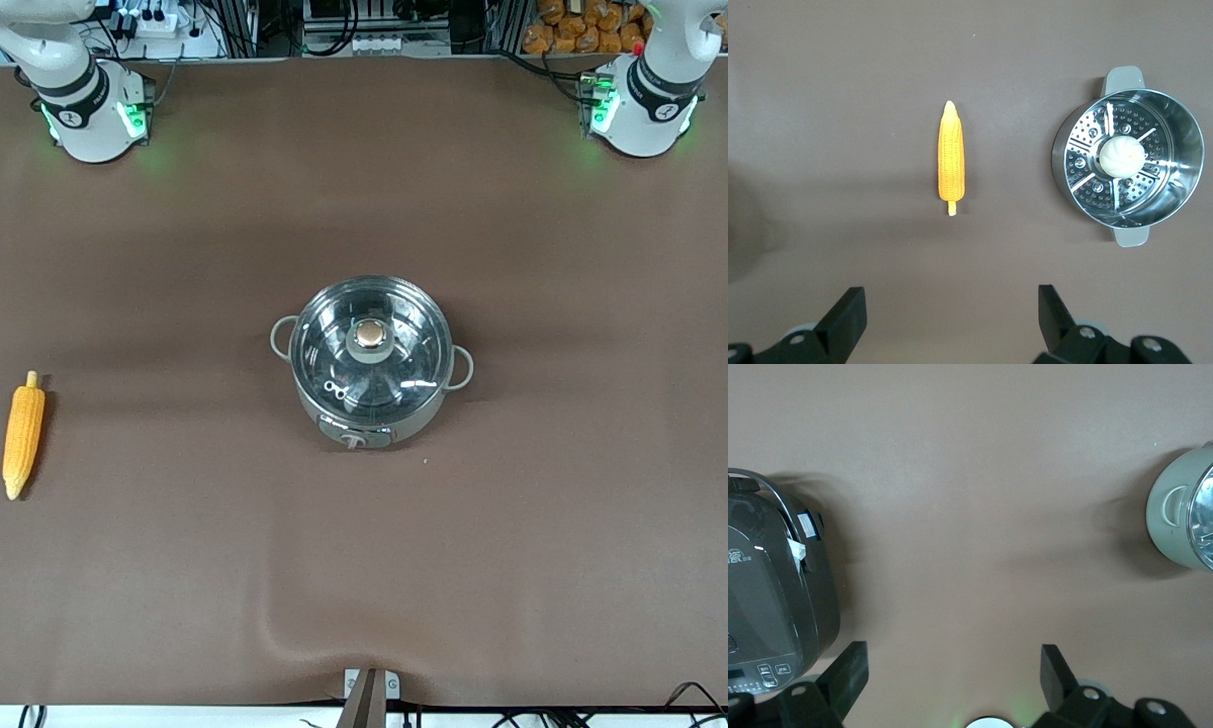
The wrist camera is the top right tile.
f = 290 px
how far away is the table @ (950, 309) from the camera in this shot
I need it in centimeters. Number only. 61.1
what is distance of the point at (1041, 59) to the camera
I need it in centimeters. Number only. 54.5
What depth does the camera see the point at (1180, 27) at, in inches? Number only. 21.2
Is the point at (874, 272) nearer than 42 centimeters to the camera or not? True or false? False.
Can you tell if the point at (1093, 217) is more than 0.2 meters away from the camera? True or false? True.
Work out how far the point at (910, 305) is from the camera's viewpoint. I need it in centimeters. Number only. 61.0
